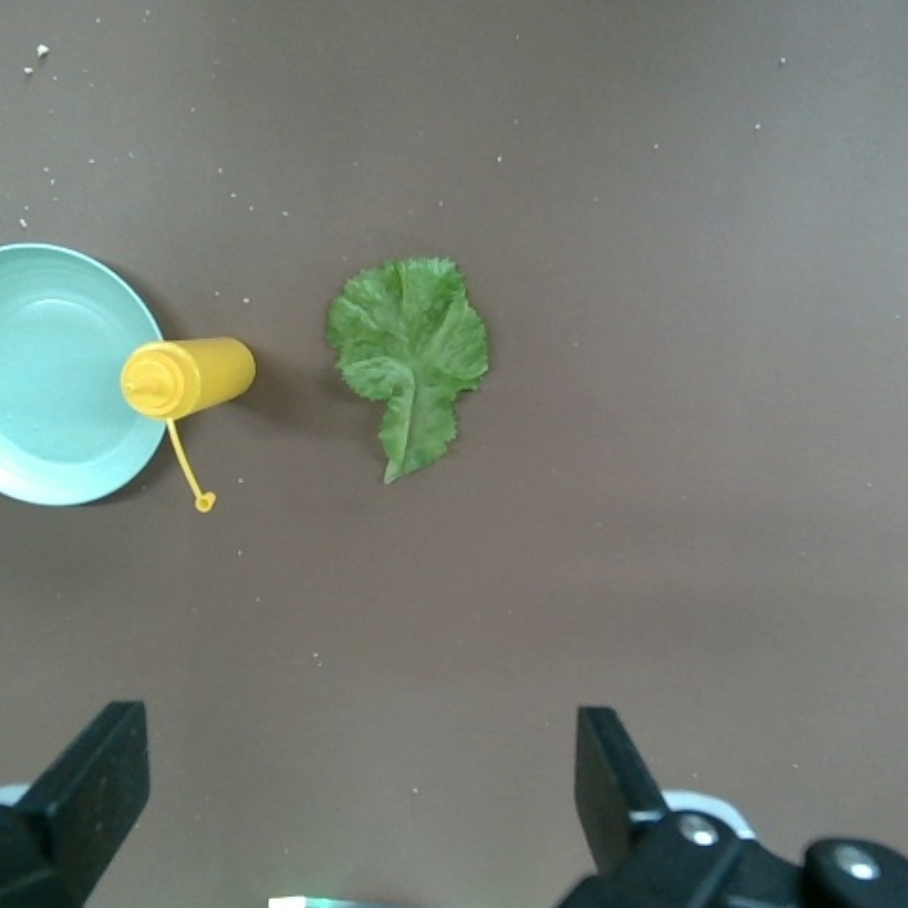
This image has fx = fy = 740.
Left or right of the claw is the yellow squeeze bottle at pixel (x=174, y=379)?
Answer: Left.
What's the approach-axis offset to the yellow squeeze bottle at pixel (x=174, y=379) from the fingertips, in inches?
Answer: 10.5 in.
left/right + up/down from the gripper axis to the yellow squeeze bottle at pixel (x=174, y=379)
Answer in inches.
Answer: 4.9 in to the left; 2.9 in up.
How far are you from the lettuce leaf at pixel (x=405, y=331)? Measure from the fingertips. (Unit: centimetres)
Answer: 41.7 cm.
